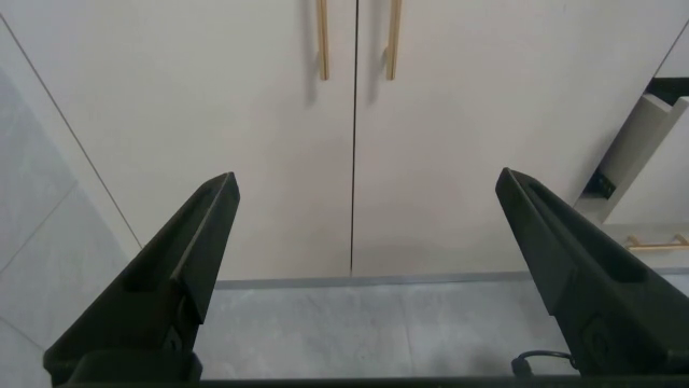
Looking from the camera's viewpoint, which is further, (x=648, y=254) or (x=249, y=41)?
(x=648, y=254)

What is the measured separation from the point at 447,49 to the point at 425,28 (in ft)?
0.122

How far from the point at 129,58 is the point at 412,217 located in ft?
1.543

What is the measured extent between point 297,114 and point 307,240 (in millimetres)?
272

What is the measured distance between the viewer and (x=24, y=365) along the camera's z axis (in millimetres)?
406

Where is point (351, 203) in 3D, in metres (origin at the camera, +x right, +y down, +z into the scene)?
(0.014, 0.007, 0.592)

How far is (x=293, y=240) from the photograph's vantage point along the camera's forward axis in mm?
655

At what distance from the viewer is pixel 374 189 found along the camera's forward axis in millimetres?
573

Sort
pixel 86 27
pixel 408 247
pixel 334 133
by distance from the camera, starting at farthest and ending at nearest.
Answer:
pixel 408 247 > pixel 334 133 > pixel 86 27

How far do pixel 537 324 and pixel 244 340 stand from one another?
618mm

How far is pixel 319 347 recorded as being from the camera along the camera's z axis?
2.370 feet

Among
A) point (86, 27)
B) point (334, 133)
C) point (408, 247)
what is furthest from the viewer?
point (408, 247)

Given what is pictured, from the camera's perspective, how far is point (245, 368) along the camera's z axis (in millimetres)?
695

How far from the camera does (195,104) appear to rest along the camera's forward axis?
433 mm

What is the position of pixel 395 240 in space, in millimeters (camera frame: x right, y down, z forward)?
(100, 80, 674)

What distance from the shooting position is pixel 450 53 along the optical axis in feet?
1.361

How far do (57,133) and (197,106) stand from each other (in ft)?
0.548

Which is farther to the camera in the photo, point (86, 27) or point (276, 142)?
point (276, 142)

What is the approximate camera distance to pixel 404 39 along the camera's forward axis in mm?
403

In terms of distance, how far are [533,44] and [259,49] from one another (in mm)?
319

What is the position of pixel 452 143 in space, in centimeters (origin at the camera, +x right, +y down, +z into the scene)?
(16.0, -8.0, 51.3)

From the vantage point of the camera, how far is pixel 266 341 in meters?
0.729

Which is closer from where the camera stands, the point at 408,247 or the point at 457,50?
the point at 457,50
